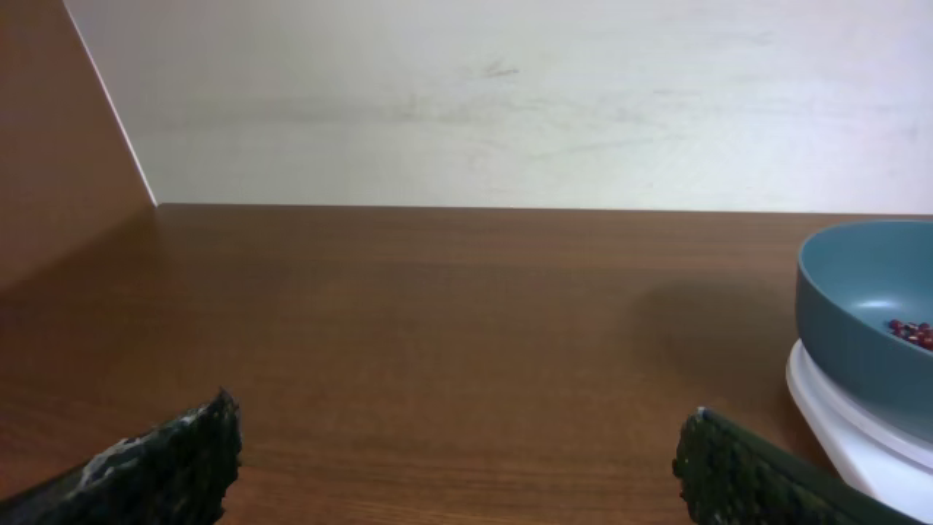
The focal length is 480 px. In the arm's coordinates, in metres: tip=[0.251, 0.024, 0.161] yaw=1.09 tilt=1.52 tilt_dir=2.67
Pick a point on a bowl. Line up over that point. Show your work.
Bowl: at (866, 260)
Going straight down, the gripper lands: below the image
Gap right in the image ≈ 0.271 m
Gap up in the image ≈ 0.220 m
Image right, in the arm's axes = (cos(yaw), sin(yaw)) = (cos(1.09), sin(1.09)) = (0.462, 0.887)
Image up, in the arm's axes = (-sin(yaw), cos(yaw)) = (-0.887, 0.462)
Move = gap right · image right + gap up · image up = 0.271 · (0.462, 0.887) + 0.220 · (-0.887, 0.462) = (-0.070, 0.342) m
New position = tip + move = (0.251, 0.024) + (-0.070, 0.342) = (0.181, 0.366) m
Length of the move = √((-0.070)² + 0.342²) = 0.349 m
Already lined up (within 0.02 m)? 0.349 ≥ 0.02, so no
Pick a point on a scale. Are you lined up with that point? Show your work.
Scale: at (882, 458)
Going straight down, the gripper lands: below the image
Gap right in the image ≈ 0.216 m
Gap up in the image ≈ 0.105 m
Image right, in the arm's axes = (cos(yaw), sin(yaw)) = (cos(1.09), sin(1.09)) = (0.462, 0.887)
Image up, in the arm's axes = (-sin(yaw), cos(yaw)) = (-0.887, 0.462)
Move = gap right · image right + gap up · image up = 0.216 · (0.462, 0.887) + 0.105 · (-0.887, 0.462) = (0.007, 0.240) m
New position = tip + move = (0.251, 0.024) + (0.007, 0.240) = (0.258, 0.264) m
Length of the move = √(0.007² + 0.240²) = 0.240 m
Lined up (within 0.02 m)? 0.240 ≥ 0.02, so no
